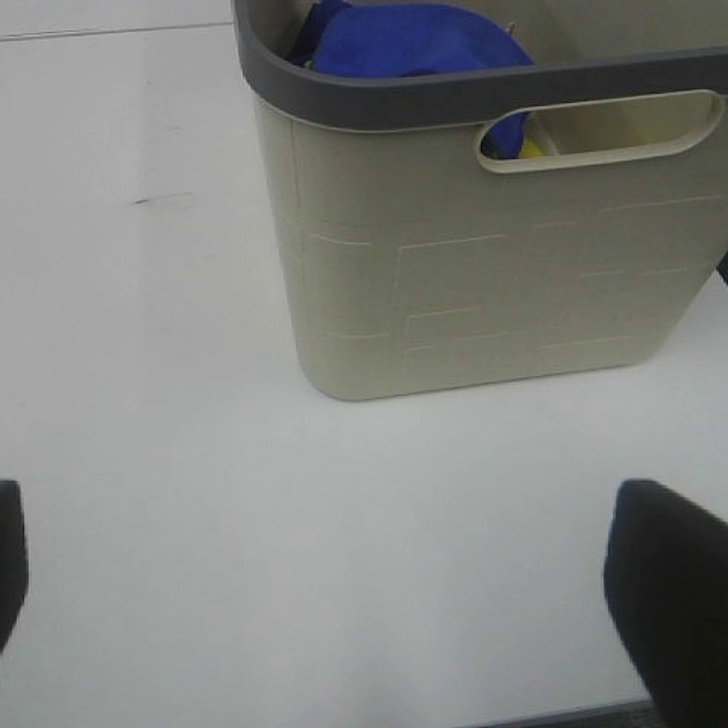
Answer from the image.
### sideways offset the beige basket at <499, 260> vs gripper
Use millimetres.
88 mm right

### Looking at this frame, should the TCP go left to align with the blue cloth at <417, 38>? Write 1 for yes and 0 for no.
0

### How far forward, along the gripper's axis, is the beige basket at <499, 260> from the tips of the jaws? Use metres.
0.235 m

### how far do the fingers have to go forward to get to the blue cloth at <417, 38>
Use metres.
0.429 m

